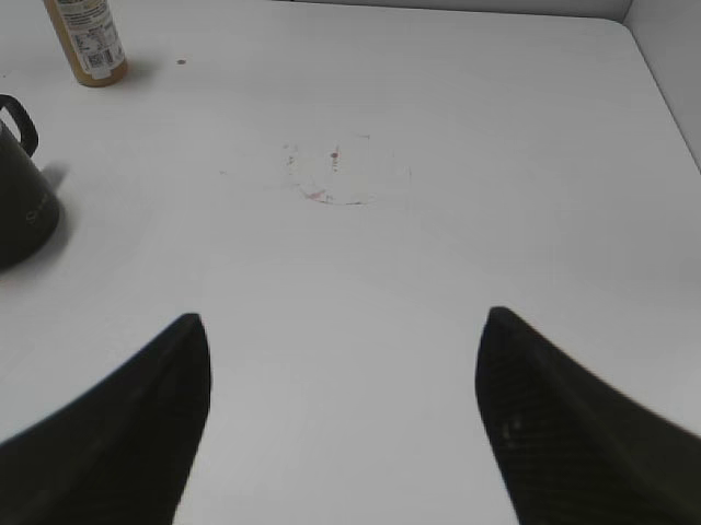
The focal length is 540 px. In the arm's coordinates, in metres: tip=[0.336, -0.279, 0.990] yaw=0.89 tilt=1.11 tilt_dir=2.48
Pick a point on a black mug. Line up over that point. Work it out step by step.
Black mug: pixel (27, 199)
Where the gripper would land: below the picture
Offset right in the picture ≈ -0.219 m
Offset up in the picture ≈ 0.204 m
Picture right, in the arm's axes = (cos(yaw), sin(yaw)) = (cos(0.89), sin(0.89)) = (0.629, 0.777)
Picture up, in the arm's axes = (-sin(yaw), cos(yaw)) = (-0.777, 0.629)
Move = offset right × picture right + offset up × picture up = -0.219 × (0.629, 0.777) + 0.204 × (-0.777, 0.629) = (-0.296, -0.042) m
Target = tip + move = (0.336, -0.279) + (-0.296, -0.042) = (0.040, -0.321) m
Distance to move = √((-0.296)² + (-0.042)²) = 0.299 m
Lined up before moving (within 0.02 m)? 0.299 ≥ 0.02, so no
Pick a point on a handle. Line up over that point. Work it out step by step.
Handle: pixel (27, 131)
Where the gripper would land: below the picture
Offset right in the picture ≈ -0.252 m
Offset up in the picture ≈ 0.286 m
Picture right, in the arm's axes = (cos(yaw), sin(yaw)) = (cos(0.89), sin(0.89)) = (0.629, 0.777)
Picture up, in the arm's axes = (-sin(yaw), cos(yaw)) = (-0.777, 0.629)
Move = offset right × picture right + offset up × picture up = -0.252 × (0.629, 0.777) + 0.286 × (-0.777, 0.629) = (-0.381, -0.016) m
Target = tip + move = (0.336, -0.279) + (-0.381, -0.016) = (-0.045, -0.295) m
Distance to move = √((-0.381)² + (-0.016)²) = 0.381 m
Lined up before moving (within 0.02 m)? 0.381 ≥ 0.02, so no
